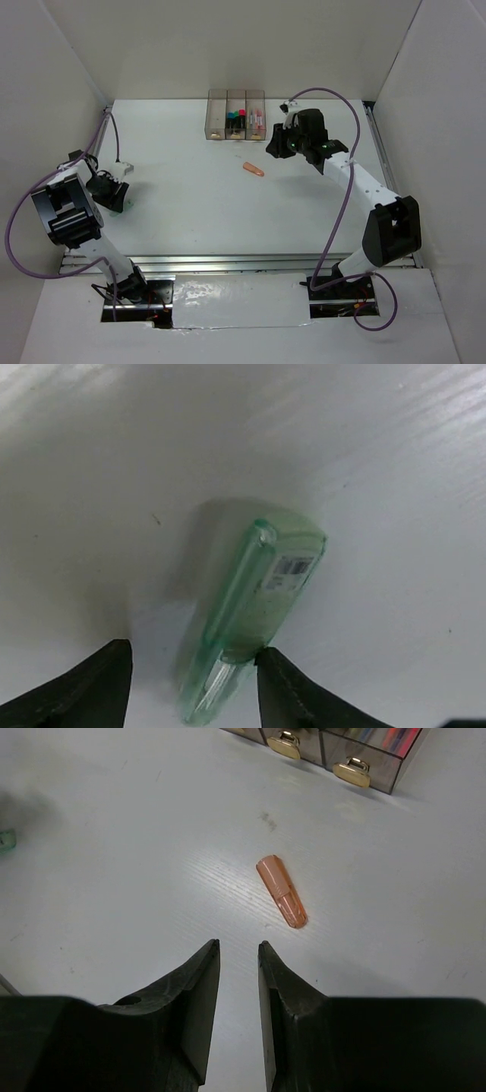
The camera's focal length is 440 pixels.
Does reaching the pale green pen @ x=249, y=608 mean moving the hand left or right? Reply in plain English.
Right, I think.

